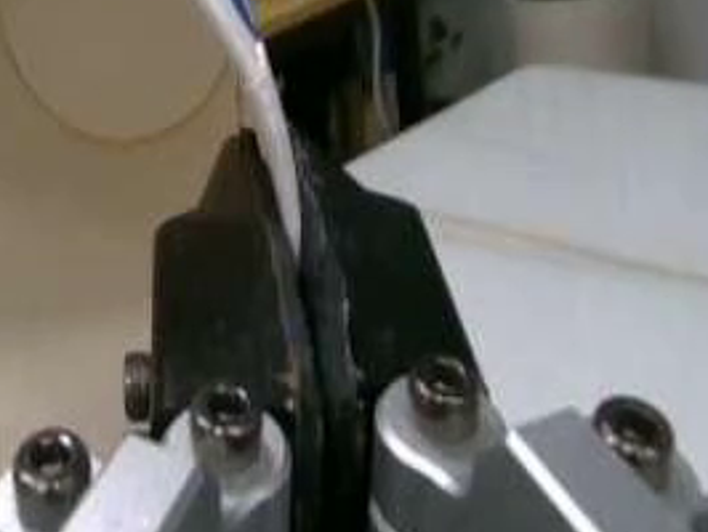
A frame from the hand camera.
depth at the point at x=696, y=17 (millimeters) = 2693
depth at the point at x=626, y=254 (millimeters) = 766
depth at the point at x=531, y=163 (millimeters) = 944
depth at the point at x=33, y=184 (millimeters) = 177
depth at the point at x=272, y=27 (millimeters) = 1753
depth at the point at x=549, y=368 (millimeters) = 655
